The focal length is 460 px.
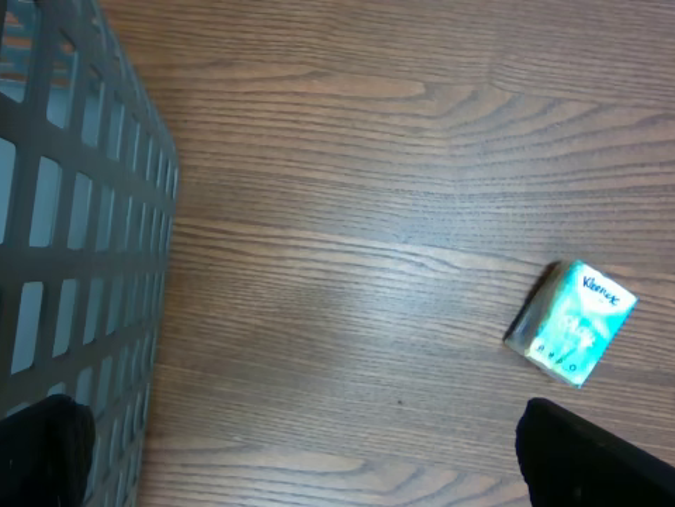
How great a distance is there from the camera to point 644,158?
35.6 cm

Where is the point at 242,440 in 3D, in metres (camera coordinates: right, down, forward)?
(-0.071, 0.139, 0.334)

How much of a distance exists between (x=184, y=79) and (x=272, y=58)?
0.07 metres

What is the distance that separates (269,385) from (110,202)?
0.667 feet

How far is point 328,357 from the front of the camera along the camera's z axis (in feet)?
1.11

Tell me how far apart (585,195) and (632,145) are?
5.1 cm

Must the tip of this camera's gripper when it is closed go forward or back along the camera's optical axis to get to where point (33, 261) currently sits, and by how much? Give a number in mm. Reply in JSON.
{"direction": "forward", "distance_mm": 20}

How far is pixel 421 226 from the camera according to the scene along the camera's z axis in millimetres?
345

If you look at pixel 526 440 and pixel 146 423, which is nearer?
pixel 526 440

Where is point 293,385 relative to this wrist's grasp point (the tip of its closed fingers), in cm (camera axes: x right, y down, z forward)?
(-2.5, 6.3, 24.2)

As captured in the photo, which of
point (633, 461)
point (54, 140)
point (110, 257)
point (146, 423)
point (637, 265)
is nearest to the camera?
point (633, 461)

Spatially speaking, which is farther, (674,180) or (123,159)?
(674,180)

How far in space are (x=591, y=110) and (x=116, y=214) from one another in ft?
1.12

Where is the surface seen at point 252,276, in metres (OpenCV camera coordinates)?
(-0.064, 0.017, 0.337)

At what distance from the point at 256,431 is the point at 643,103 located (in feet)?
1.24

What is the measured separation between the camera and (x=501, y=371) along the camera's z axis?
346 millimetres

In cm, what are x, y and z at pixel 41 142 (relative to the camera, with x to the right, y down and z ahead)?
(-7.7, -2.9, 11.3)

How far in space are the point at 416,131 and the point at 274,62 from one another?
11.9 cm

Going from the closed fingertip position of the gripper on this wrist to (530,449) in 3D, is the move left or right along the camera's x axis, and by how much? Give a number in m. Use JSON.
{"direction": "right", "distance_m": 0.047}

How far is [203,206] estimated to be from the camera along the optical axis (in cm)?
33.7

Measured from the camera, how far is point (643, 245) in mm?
354

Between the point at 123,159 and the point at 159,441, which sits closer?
the point at 123,159

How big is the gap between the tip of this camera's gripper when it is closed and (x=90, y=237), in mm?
109

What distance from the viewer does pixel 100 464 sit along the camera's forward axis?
0.661 ft

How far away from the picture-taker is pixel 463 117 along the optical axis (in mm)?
350

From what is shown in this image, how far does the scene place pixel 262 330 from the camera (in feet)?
1.10

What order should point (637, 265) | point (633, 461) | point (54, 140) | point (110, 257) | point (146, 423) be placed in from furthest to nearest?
1. point (637, 265)
2. point (146, 423)
3. point (110, 257)
4. point (54, 140)
5. point (633, 461)
